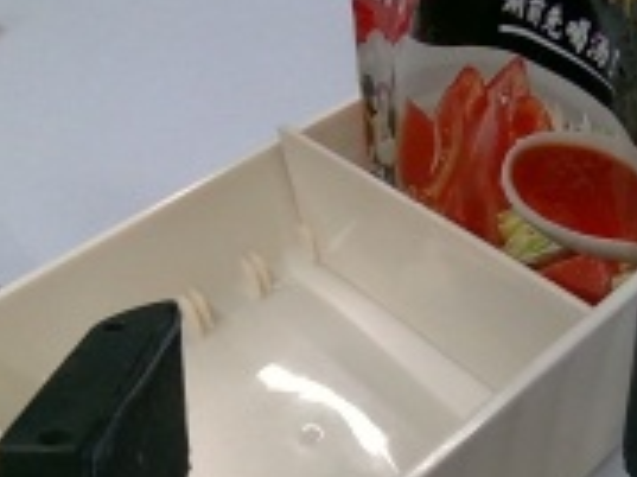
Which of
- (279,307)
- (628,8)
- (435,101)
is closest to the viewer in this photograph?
(628,8)

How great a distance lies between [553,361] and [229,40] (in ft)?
1.125

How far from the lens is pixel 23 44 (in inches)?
18.39

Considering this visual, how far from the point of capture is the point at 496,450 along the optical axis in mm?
135

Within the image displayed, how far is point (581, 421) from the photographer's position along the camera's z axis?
0.544 feet

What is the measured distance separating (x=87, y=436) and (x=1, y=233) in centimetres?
28.8

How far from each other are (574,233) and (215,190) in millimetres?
118

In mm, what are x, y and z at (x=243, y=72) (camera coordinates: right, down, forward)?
(-38, -84, 407)

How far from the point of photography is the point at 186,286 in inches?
10.10

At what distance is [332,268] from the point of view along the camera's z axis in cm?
27.2

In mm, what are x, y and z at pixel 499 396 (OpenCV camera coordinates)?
(30, 26, 126)

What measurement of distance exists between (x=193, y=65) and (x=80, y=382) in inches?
14.08

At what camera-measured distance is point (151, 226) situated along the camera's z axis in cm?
24.0

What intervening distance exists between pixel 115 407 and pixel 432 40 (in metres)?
0.161

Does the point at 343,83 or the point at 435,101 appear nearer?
the point at 435,101

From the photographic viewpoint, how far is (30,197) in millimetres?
350

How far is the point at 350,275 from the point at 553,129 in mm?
104

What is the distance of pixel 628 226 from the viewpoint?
0.531ft

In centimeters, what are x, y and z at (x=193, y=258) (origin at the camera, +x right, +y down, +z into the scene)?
(-4.0, 0.7, 25.4)

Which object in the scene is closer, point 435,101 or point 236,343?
point 435,101

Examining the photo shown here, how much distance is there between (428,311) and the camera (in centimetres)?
23.5

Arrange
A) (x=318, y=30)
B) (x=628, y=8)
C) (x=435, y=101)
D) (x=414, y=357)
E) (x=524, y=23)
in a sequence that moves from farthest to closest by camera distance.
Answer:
(x=318, y=30), (x=414, y=357), (x=435, y=101), (x=524, y=23), (x=628, y=8)

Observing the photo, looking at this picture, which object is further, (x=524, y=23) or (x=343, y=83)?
(x=343, y=83)
